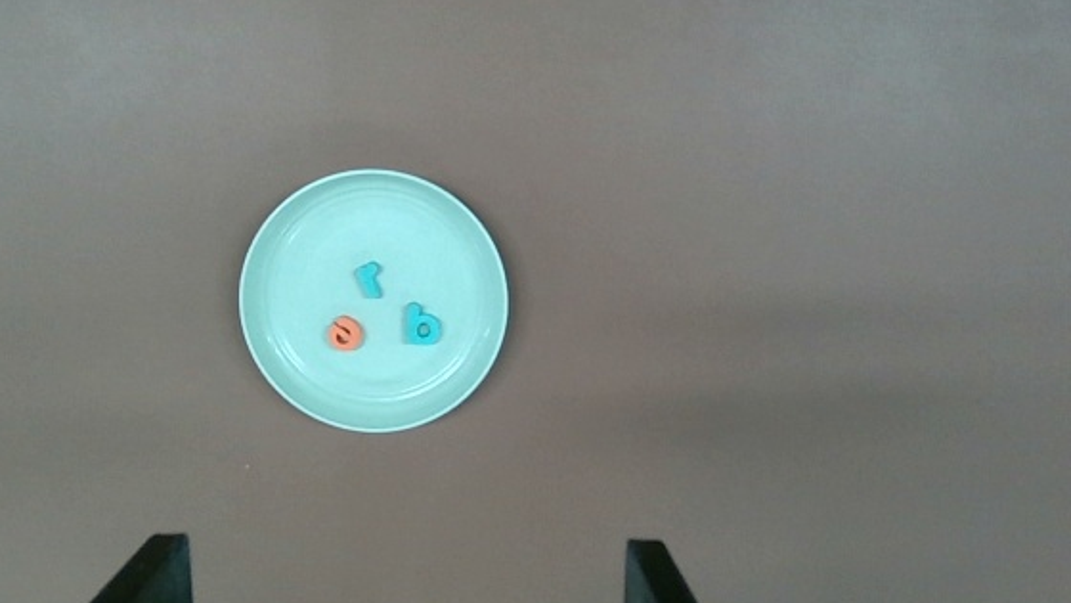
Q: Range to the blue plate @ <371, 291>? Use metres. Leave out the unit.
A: 0.566
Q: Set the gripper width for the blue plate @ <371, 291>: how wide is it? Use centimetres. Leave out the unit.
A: 19.9
